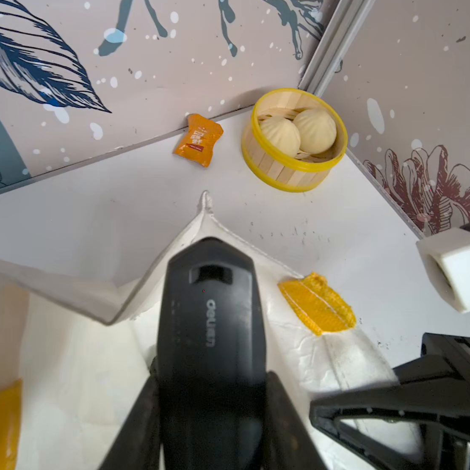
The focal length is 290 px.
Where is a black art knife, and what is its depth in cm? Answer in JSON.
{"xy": [209, 323], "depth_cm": 7.9}
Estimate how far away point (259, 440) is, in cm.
7.7
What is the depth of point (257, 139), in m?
0.45
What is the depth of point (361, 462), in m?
0.16
